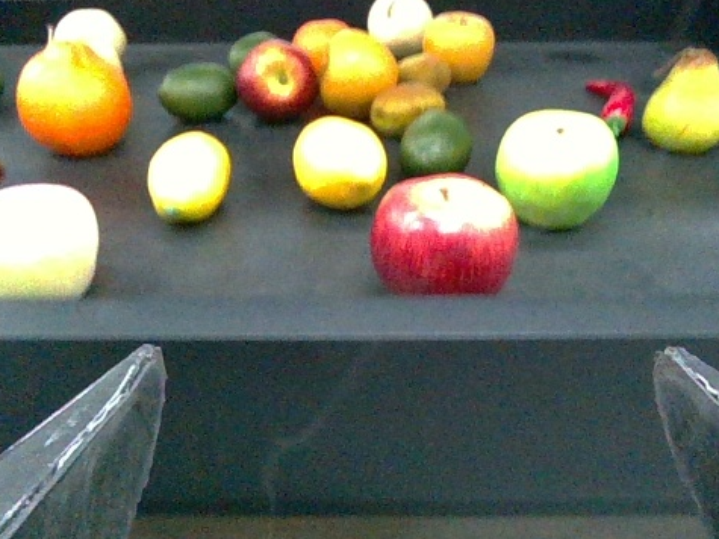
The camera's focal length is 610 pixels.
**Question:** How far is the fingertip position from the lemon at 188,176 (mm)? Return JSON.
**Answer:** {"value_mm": 368}

